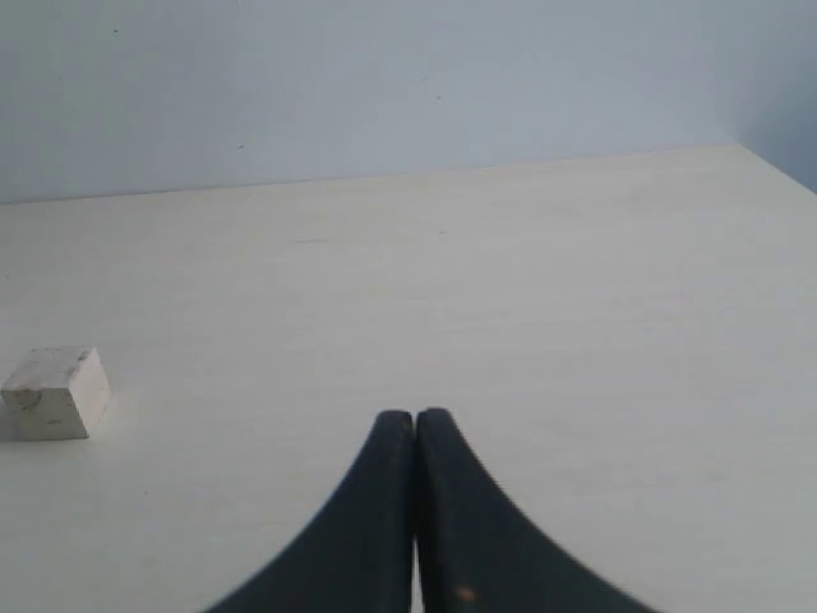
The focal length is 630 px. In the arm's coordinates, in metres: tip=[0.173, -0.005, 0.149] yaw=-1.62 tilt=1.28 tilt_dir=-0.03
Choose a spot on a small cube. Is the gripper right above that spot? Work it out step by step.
Small cube: at (55, 392)
Going straight down, the gripper lands: below the picture
Error right in the picture ≈ -0.205 m
Error up in the picture ≈ 0.176 m
Picture right, in the arm's axes = (cos(yaw), sin(yaw)) = (cos(-1.62), sin(-1.62)) = (-0.049, -0.999)
Picture up, in the arm's axes = (-sin(yaw), cos(yaw)) = (0.999, -0.049)
Move = error right × picture right + error up × picture up = -0.205 × (-0.049, -0.999) + 0.176 × (0.999, -0.049) = (0.186, 0.196) m
Target = tip + move = (0.173, -0.005) + (0.186, 0.196) = (0.359, 0.191) m
Distance to move = √(0.186² + 0.196²) = 0.270 m
Lined up (within 0.02 m)? 0.270 ≥ 0.02, so no
